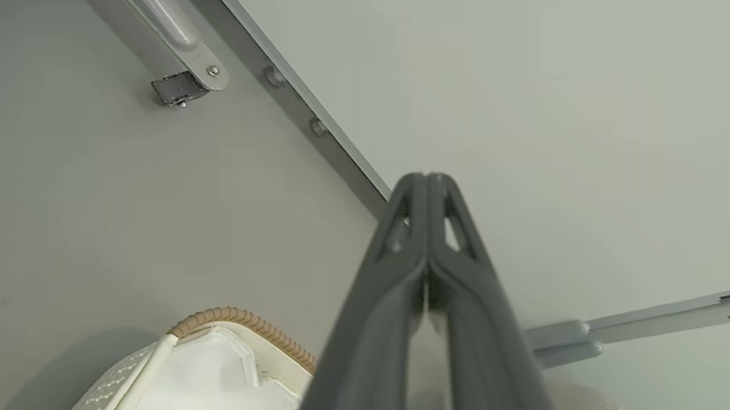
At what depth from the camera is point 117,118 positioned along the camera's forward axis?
0.581 m

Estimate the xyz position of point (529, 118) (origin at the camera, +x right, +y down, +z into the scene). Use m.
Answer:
(0.233, -0.123, 0.656)

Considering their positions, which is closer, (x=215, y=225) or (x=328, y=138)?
(x=215, y=225)

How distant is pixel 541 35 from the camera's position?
575mm

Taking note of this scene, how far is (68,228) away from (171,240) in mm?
108

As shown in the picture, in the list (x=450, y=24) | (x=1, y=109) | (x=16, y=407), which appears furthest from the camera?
(x=450, y=24)

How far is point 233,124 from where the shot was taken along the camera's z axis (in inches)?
27.89

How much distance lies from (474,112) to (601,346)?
571 mm

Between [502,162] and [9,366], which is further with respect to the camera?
[502,162]

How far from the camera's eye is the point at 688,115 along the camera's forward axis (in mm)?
588

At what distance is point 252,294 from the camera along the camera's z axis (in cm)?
65.0

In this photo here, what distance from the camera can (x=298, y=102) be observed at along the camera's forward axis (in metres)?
0.832

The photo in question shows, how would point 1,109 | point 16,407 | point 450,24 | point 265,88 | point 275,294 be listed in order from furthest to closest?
point 265,88, point 275,294, point 450,24, point 1,109, point 16,407

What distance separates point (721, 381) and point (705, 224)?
42.8cm

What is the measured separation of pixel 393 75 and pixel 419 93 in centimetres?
4.5

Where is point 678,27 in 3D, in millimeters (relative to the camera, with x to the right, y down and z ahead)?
(369, -208, 518)

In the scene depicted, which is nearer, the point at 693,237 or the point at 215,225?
the point at 215,225

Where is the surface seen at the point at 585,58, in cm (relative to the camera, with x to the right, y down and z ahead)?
(28.0, -18.6, 57.8)

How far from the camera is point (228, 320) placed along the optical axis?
17.15 inches

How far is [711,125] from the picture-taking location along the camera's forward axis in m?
0.587

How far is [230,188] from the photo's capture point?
67.4 centimetres

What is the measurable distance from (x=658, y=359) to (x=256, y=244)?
0.799 meters

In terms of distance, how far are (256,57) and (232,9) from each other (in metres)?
0.113
